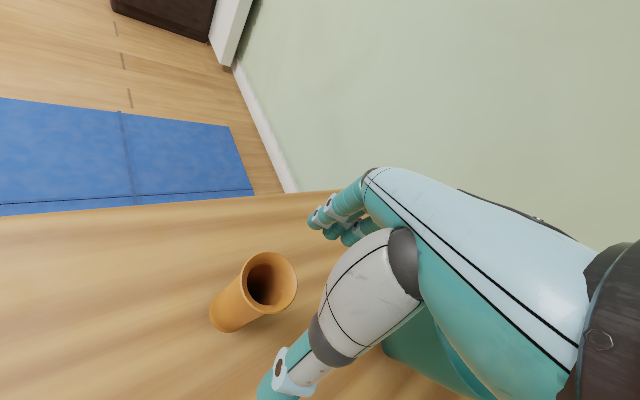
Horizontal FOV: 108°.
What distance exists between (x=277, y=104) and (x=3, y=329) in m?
1.401

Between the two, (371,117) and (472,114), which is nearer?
(472,114)

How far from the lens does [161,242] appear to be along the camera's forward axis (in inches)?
9.64

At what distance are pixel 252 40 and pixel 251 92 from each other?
32.9 centimetres

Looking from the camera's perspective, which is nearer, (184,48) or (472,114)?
(472,114)

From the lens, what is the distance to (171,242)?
250 millimetres

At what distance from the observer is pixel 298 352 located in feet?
0.383

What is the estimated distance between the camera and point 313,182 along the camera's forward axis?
4.027 feet

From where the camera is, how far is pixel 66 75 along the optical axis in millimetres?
1030

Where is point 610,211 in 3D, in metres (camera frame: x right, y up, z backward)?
(0.644, -0.025, -0.522)

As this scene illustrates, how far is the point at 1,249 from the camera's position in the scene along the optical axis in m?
0.182

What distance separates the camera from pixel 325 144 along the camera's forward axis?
1.141 meters

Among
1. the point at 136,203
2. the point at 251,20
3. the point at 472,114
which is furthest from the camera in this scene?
the point at 251,20

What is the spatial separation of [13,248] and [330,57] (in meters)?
1.156

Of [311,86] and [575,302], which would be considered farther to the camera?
[311,86]

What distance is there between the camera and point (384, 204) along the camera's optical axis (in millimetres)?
107

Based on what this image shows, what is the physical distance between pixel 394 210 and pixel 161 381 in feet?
0.768

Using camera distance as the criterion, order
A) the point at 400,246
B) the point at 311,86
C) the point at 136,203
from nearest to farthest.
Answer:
the point at 400,246
the point at 136,203
the point at 311,86

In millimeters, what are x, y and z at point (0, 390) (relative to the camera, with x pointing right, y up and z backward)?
(-204, -121, -150)

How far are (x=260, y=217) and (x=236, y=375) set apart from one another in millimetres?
177

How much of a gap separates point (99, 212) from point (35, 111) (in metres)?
1.115

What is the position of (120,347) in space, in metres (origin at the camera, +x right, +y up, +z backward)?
(-0.160, -0.118, -0.189)

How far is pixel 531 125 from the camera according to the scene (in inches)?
23.74
